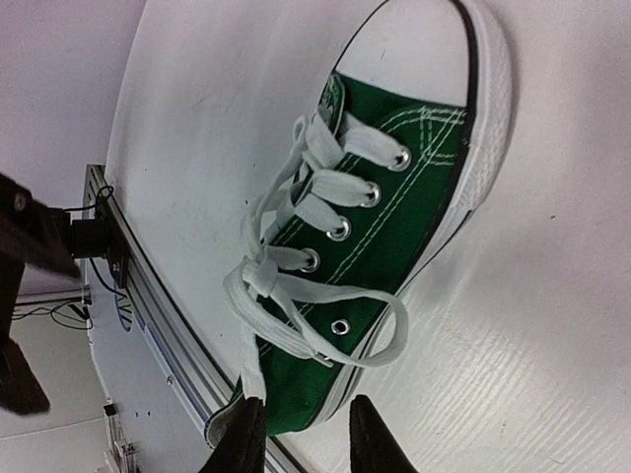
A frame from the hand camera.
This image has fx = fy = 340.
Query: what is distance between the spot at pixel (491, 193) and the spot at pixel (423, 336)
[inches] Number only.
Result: 3
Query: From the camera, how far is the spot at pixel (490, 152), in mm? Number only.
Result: 112
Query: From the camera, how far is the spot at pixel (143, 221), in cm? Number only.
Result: 41
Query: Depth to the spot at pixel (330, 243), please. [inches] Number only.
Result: 5
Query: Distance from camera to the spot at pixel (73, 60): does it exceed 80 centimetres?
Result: Nope
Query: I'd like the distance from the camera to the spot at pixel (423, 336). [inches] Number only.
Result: 6
